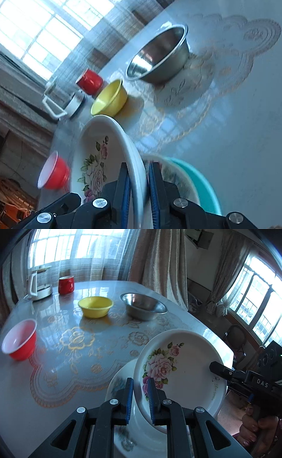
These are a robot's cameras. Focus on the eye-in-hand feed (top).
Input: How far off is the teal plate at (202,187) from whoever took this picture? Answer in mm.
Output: 148 millimetres
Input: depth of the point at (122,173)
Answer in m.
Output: 0.101 metres
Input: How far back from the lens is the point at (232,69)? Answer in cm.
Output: 24.3 centimetres
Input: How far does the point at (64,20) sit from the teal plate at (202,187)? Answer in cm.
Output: 136.1 centimetres
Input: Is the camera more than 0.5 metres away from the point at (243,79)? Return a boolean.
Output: false
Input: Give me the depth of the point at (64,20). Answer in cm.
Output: 111.0 centimetres
